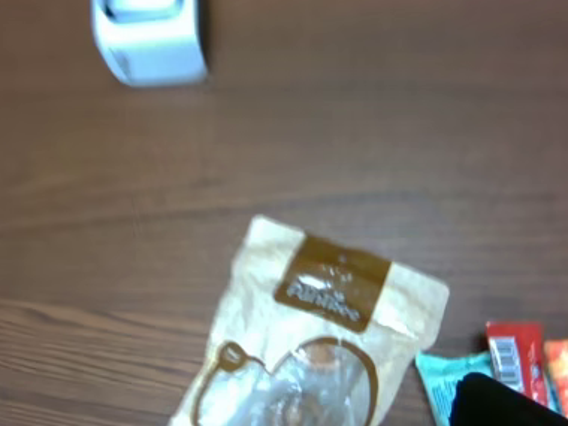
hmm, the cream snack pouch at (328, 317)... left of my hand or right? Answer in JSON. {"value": "right"}
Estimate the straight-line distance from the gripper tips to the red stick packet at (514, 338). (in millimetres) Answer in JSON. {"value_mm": 287}
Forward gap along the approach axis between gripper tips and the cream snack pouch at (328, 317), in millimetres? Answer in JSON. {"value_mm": 206}
